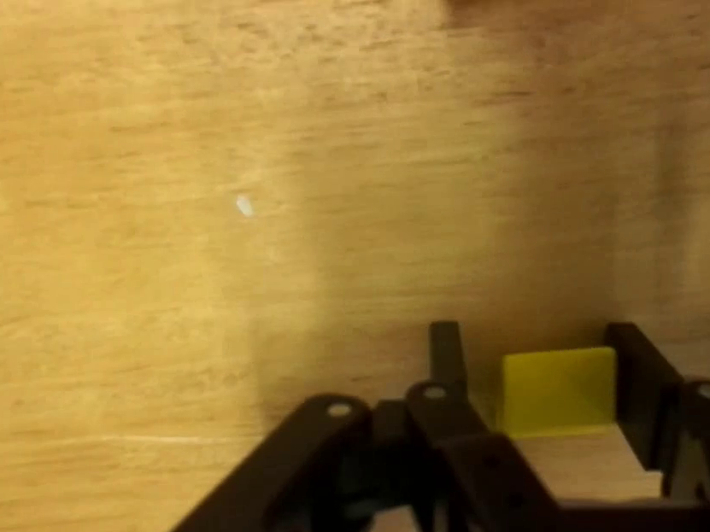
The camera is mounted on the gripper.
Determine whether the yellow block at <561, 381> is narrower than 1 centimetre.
No.
